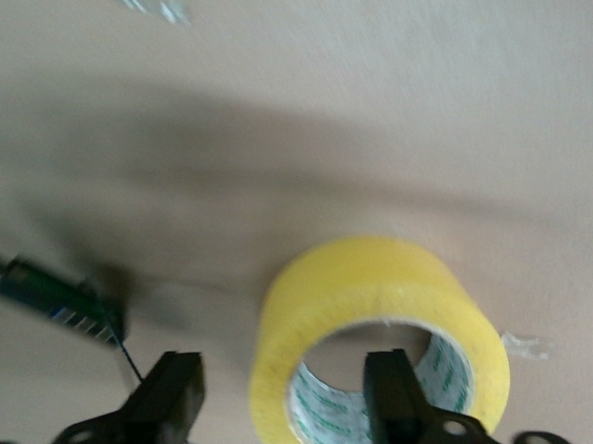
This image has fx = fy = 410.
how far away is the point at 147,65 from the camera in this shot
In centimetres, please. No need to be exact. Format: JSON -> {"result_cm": 17}
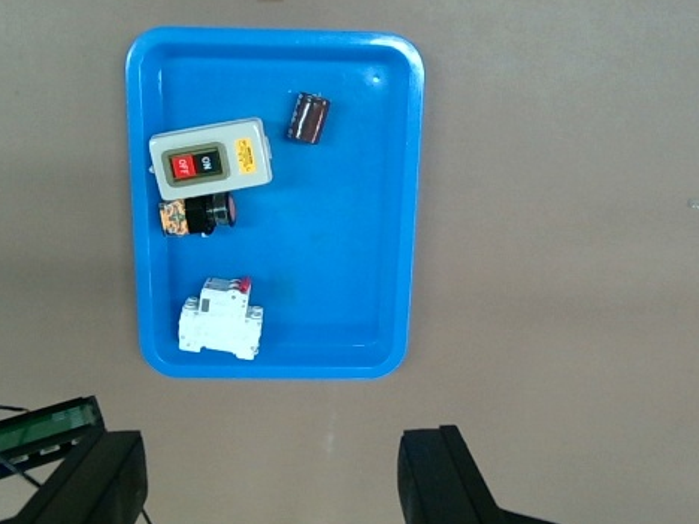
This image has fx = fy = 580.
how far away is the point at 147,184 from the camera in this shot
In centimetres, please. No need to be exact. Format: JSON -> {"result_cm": 52}
